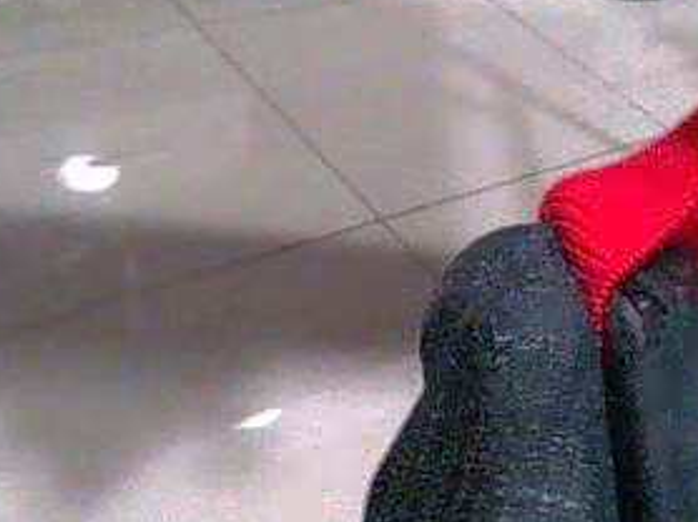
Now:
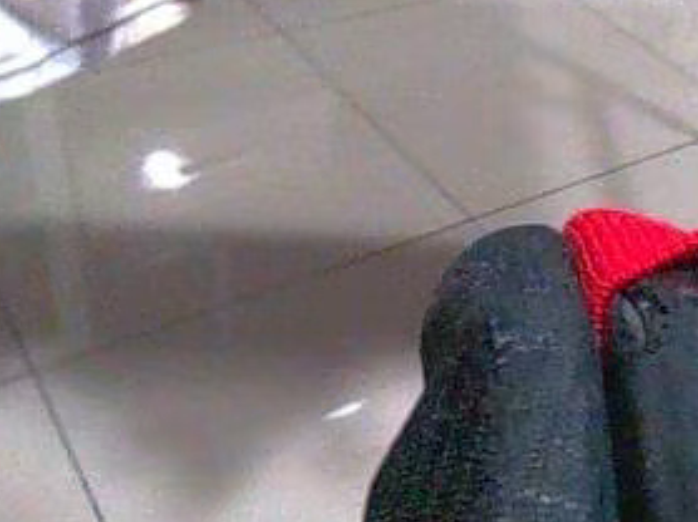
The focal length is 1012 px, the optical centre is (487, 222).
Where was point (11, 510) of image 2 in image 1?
out of view
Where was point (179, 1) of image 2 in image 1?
out of view
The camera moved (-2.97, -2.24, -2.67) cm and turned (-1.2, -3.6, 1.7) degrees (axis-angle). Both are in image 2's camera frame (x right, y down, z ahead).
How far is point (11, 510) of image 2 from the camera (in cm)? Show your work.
Same point in image 1: out of view, so can't triangulate
Depth by eye: about 90.1 cm
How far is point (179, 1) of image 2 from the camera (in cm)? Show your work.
Same point in image 1: out of view, so can't triangulate
Depth by eye: about 47.4 cm
